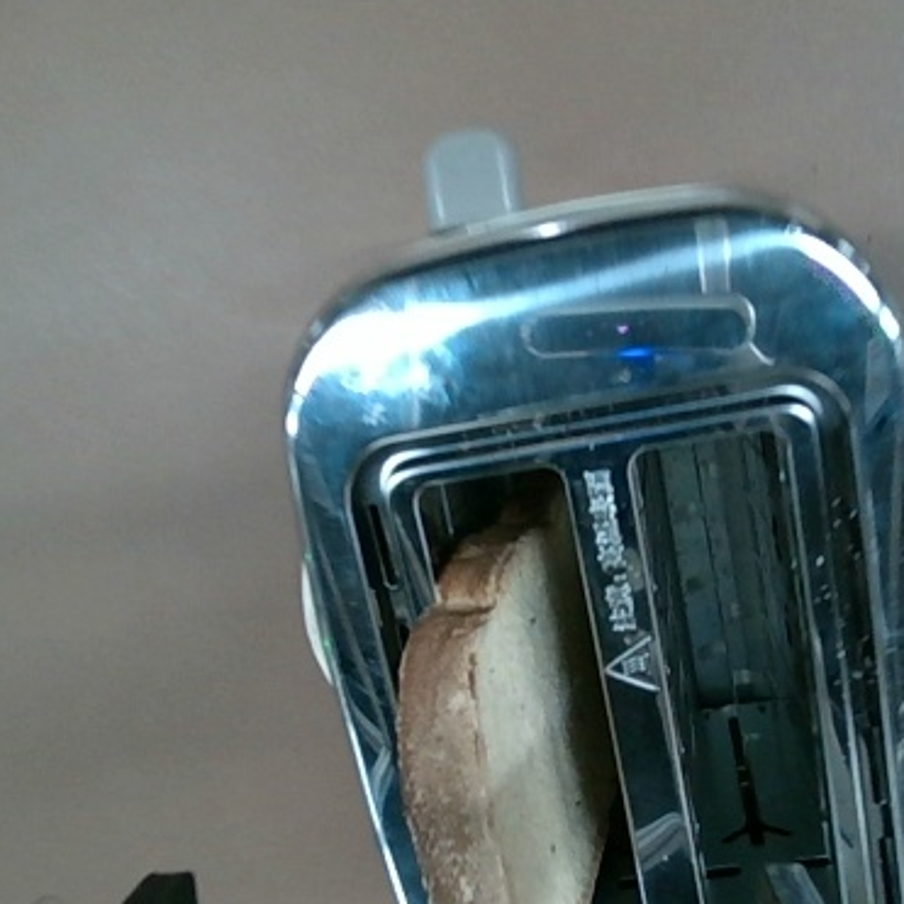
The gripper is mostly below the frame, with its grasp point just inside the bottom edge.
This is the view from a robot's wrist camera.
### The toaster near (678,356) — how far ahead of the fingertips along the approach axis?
0.054 m

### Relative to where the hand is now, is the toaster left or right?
right

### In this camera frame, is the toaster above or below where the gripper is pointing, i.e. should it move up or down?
up

